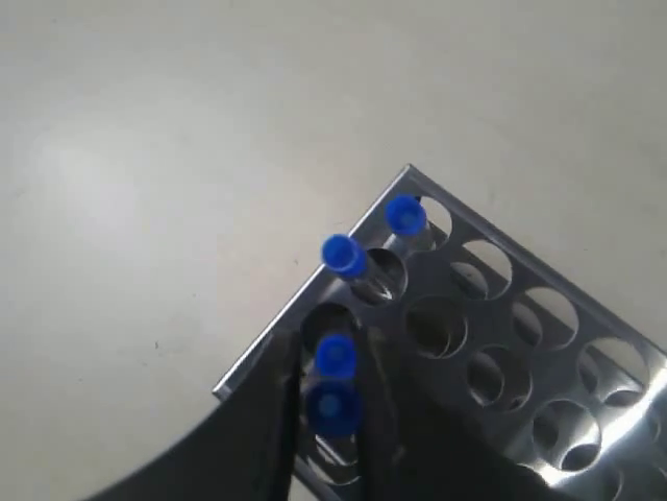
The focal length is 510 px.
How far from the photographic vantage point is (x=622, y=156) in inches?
10.64

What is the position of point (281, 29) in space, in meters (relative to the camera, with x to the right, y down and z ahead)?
(-0.030, -0.118, 0.309)

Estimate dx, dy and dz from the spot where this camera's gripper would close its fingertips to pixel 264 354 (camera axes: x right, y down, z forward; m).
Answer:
(-0.013, -0.007, -0.019)

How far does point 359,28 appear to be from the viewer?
0.998 feet

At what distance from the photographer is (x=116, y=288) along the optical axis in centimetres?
27.2

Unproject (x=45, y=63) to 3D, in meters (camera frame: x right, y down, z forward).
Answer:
(-0.175, -0.100, 0.316)

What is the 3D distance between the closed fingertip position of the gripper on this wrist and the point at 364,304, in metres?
0.058

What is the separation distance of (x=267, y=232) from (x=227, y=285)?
0.035 meters

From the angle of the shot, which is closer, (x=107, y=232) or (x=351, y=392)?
(x=351, y=392)

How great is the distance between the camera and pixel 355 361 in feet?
0.351

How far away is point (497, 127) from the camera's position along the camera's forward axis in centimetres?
28.0

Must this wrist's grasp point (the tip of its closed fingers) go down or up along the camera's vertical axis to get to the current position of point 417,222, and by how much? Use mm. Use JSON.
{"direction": "up", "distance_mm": 33}

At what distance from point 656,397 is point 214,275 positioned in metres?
0.198

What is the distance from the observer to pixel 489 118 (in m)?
0.282

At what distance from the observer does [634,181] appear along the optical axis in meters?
0.266

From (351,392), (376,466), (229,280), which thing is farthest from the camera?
(229,280)

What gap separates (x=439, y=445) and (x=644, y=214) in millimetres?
240

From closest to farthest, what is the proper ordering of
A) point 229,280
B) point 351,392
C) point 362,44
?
point 351,392
point 229,280
point 362,44

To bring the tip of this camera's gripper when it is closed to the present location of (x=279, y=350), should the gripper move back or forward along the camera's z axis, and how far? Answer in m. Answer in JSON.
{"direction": "back", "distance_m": 0.018}

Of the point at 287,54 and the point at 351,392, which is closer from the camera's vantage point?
the point at 351,392

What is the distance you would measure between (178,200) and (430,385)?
0.176 metres

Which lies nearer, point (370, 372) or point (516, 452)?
point (370, 372)

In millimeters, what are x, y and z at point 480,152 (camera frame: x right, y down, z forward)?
(80, -40, 277)

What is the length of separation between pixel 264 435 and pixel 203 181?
22.7cm

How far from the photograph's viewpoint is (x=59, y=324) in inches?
10.60

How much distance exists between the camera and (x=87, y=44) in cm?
31.8

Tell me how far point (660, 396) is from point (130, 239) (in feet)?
0.808
